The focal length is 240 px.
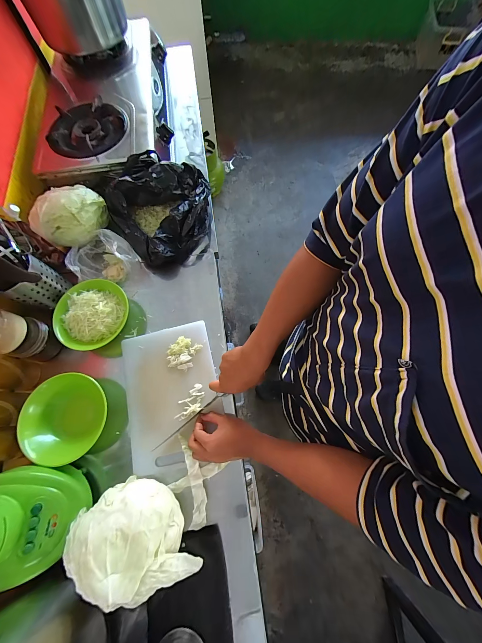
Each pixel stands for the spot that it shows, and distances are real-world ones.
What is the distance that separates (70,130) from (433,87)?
0.832 meters

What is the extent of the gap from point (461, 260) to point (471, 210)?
0.112 feet

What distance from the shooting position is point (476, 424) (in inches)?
6.45

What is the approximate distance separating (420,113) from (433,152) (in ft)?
0.198

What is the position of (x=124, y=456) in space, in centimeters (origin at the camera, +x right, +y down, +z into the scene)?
(-36.2, 42.0, 74.9)

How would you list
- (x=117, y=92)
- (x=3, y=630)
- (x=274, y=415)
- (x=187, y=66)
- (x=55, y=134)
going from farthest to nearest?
1. (x=274, y=415)
2. (x=187, y=66)
3. (x=117, y=92)
4. (x=55, y=134)
5. (x=3, y=630)

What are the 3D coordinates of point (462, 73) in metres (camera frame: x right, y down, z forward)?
(0.176, -0.197, 0.190)

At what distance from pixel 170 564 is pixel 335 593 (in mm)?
1094

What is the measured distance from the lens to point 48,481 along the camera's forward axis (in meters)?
0.440

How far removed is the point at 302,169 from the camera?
1.730 m

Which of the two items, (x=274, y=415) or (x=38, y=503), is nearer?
(x=38, y=503)

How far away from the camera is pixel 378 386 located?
0.774 ft

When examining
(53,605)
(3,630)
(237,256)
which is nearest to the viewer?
(3,630)

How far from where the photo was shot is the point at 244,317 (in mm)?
1430

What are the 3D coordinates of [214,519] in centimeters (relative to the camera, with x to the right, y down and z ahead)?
(-5.4, 40.0, 48.5)

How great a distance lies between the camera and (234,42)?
192.5cm

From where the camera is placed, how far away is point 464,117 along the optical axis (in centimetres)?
18.0

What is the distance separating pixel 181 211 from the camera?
632 mm

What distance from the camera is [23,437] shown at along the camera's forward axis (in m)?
0.454

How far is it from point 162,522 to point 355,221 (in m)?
0.551

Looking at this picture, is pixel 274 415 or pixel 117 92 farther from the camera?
pixel 274 415

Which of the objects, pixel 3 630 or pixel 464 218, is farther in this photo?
pixel 3 630

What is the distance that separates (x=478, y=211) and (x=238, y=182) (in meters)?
1.757
